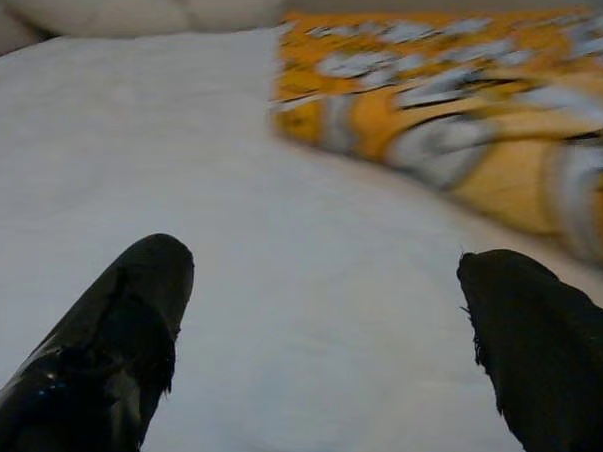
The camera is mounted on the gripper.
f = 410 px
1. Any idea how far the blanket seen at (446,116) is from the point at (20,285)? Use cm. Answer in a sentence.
The estimated distance from the point at (20,285) to the blanket seen at (446,116) is 41.1 centimeters.
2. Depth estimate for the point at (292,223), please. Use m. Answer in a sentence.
From the lens, the point at (292,223) is about 0.383 meters away.
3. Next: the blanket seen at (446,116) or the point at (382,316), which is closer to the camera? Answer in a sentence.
Of the two, the blanket seen at (446,116) and the point at (382,316), the one nearest the camera is the point at (382,316).
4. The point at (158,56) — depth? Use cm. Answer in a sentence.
From the lens, the point at (158,56) is about 90.1 centimeters away.
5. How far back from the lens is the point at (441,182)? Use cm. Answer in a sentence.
From the lens, the point at (441,182) is about 41.3 centimeters away.
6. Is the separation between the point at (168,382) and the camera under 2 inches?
no
